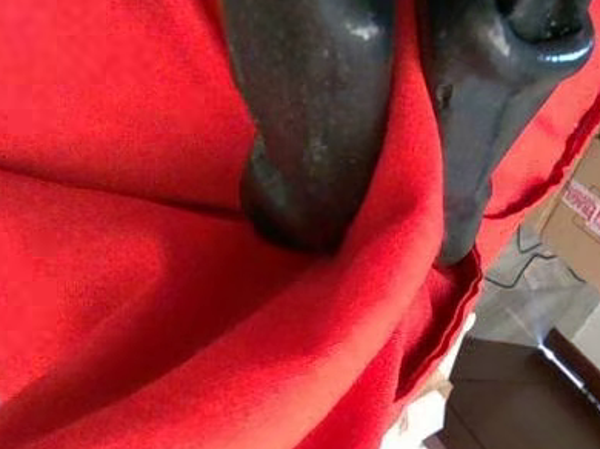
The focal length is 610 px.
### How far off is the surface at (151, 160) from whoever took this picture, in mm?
About 98 millimetres

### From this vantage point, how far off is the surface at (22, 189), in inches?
About 4.0 inches

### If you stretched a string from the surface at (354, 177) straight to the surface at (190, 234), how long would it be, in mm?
About 35 millimetres

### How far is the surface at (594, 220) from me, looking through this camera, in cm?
About 103.8 centimetres

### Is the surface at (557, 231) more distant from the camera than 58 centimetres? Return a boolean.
True

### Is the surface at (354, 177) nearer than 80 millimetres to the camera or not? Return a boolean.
True

